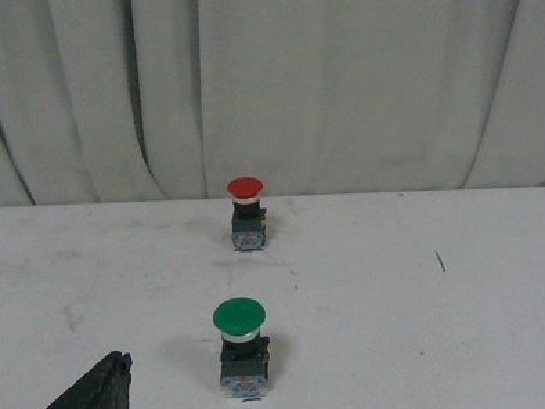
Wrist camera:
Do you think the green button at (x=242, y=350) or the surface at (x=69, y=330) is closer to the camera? the green button at (x=242, y=350)
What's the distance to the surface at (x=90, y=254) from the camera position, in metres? about 0.62 m
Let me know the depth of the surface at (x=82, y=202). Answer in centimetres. about 72 cm
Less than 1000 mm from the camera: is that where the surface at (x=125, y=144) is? yes
